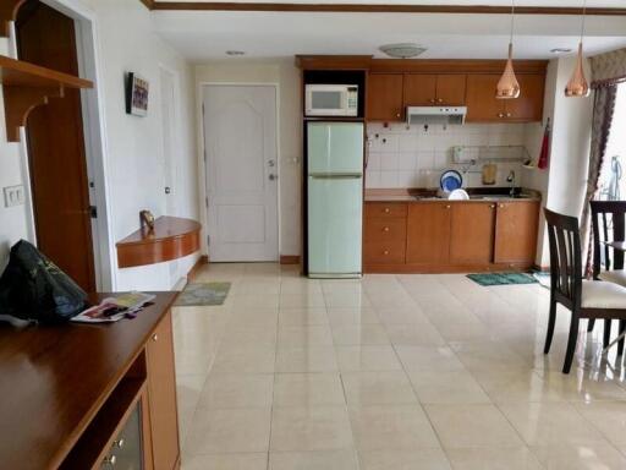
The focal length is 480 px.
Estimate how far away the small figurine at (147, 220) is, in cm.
341.6
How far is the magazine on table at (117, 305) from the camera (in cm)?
187.0
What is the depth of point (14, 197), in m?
1.901
